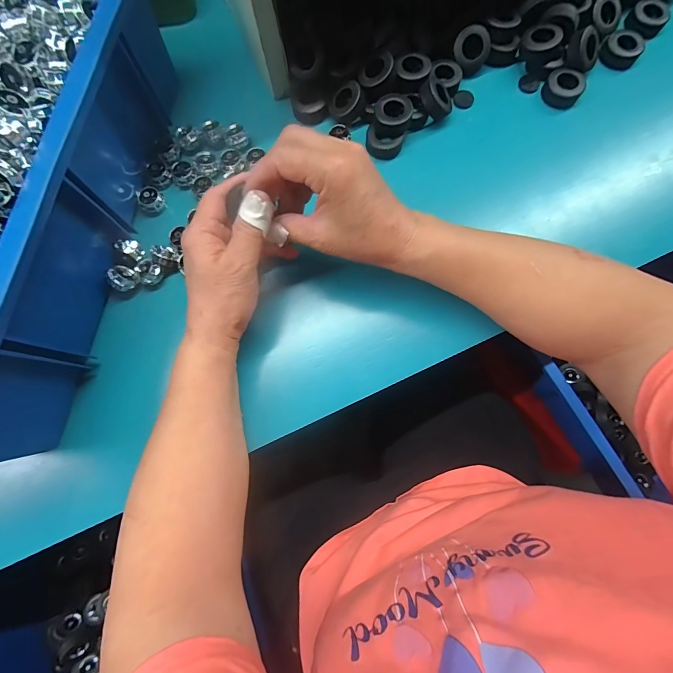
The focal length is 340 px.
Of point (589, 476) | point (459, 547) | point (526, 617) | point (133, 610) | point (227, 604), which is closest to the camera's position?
point (526, 617)

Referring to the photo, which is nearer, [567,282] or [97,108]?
[567,282]

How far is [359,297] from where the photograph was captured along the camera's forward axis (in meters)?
0.312

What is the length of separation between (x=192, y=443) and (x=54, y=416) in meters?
0.138

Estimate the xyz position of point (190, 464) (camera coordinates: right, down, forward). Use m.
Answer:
(-0.102, 0.089, 0.234)

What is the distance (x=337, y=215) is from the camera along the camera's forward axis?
0.234 meters

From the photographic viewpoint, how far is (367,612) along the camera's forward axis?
0.230 meters

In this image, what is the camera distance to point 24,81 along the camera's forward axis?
268 millimetres

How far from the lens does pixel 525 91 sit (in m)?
0.370

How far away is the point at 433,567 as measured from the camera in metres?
0.245

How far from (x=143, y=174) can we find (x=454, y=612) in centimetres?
44.6

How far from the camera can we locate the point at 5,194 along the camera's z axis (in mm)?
217

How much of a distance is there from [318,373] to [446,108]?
0.988 ft

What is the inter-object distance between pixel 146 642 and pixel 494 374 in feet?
1.759

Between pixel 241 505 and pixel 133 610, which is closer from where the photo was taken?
pixel 133 610

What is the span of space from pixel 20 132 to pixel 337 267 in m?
0.245

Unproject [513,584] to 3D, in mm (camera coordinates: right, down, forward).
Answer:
(104, 147, 199)

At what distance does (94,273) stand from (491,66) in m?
0.478

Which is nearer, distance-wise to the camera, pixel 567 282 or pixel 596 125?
pixel 567 282

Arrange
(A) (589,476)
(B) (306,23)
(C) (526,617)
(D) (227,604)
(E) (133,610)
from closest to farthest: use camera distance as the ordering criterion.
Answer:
1. (C) (526,617)
2. (E) (133,610)
3. (D) (227,604)
4. (B) (306,23)
5. (A) (589,476)

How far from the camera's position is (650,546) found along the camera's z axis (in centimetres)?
18.1

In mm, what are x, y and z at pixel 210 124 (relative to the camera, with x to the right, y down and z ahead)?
(-132, -221, 351)

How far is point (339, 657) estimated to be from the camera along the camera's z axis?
0.204m
